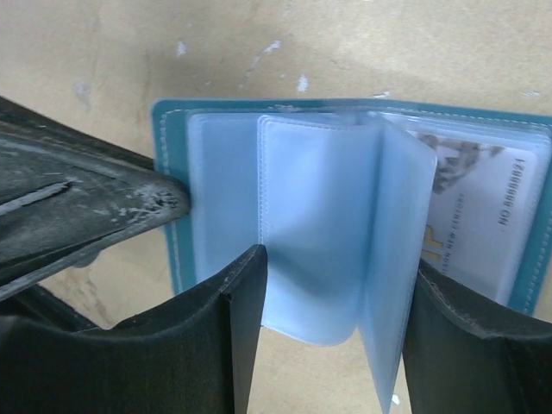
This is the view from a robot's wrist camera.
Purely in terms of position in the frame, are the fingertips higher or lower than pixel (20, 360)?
Higher
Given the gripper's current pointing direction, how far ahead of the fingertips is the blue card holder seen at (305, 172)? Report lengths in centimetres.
Around 0.6 cm
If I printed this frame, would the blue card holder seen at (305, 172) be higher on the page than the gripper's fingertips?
Yes
